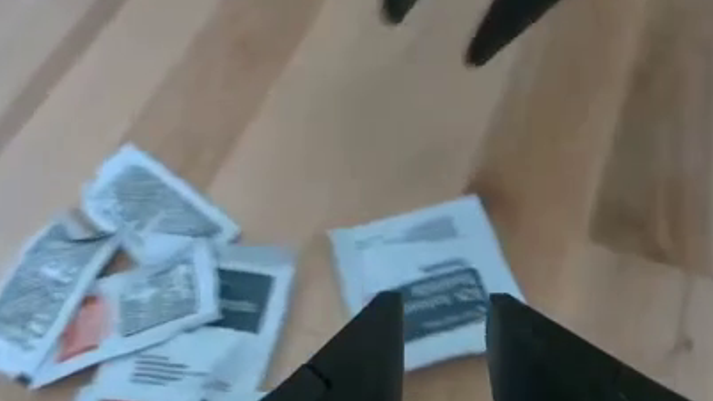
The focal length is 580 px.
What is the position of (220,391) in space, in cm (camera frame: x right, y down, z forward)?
(-3.9, 5.6, 16.9)

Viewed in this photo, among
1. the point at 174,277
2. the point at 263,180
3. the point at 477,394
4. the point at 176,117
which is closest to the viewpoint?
the point at 477,394

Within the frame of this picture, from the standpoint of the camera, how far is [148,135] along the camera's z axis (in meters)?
0.230

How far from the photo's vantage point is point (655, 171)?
19.2 cm

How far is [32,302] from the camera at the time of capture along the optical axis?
19.3 centimetres

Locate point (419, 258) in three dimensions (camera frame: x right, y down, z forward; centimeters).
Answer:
(2.1, 1.9, 18.4)

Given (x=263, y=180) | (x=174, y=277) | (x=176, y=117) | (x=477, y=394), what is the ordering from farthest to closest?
1. (x=176, y=117)
2. (x=263, y=180)
3. (x=174, y=277)
4. (x=477, y=394)

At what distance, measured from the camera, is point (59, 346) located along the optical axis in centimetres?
18.4

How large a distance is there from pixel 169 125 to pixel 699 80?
20.4 cm

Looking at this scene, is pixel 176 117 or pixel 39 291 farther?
pixel 176 117

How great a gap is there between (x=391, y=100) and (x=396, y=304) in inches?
5.39

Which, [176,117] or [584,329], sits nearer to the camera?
[584,329]

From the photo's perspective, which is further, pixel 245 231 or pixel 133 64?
pixel 133 64

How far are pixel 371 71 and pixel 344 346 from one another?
16.9 cm

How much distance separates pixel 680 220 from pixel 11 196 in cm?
23.9

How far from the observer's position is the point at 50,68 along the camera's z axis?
10.11 inches

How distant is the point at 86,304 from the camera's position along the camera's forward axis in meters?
0.190

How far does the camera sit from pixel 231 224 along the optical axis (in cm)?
20.2

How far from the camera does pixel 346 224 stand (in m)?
0.198

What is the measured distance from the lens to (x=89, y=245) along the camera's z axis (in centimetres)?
20.1

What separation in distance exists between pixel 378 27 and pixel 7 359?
0.597ft

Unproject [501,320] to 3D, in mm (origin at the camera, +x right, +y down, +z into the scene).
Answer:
(23, 19, 91)

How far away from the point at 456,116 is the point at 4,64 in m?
0.200
